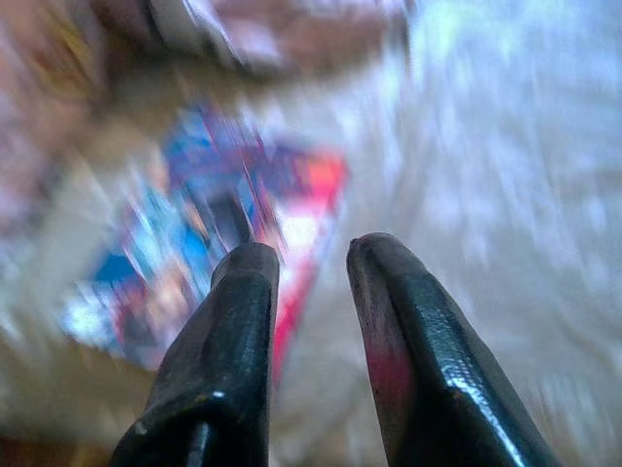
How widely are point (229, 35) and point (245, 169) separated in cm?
13.2

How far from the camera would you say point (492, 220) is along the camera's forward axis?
0.345 meters

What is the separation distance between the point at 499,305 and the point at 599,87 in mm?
288

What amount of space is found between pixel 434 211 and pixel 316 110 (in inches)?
5.59

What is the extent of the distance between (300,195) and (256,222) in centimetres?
4.4

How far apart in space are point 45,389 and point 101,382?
0.138 feet

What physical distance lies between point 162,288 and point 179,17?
0.237 meters

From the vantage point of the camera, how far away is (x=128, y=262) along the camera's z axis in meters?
0.292

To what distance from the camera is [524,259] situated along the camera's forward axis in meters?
0.334

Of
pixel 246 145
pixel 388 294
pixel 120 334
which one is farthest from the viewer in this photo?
pixel 246 145

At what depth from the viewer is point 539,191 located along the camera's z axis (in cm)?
36.1

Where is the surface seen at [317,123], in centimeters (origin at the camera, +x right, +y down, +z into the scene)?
(1.0, -9.5, 35.8)

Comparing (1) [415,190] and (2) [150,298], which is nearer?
(2) [150,298]

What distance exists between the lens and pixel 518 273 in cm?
32.8

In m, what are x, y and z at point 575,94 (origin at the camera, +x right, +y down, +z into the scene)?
(0.287, -0.140, 0.413)

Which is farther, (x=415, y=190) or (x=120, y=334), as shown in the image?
(x=415, y=190)

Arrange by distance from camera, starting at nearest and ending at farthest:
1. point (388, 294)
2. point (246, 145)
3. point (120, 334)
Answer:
point (388, 294) < point (120, 334) < point (246, 145)

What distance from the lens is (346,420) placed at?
0.955ft

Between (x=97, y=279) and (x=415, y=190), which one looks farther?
(x=415, y=190)

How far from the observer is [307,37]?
0.388m

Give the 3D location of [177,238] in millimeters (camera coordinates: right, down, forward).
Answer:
(-99, 9, 301)

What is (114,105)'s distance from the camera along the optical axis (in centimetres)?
34.7

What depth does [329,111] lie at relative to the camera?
1.203ft
